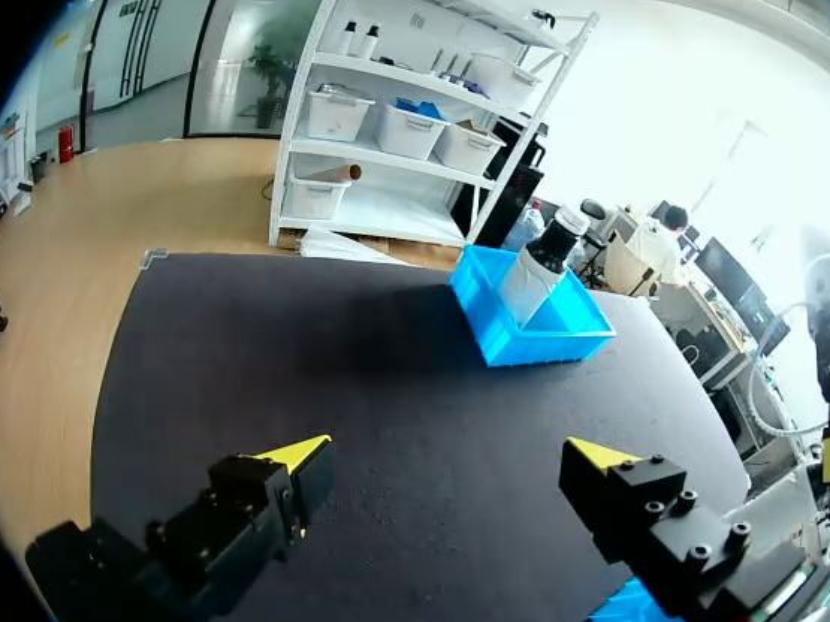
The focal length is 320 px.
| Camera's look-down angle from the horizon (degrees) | 41° |
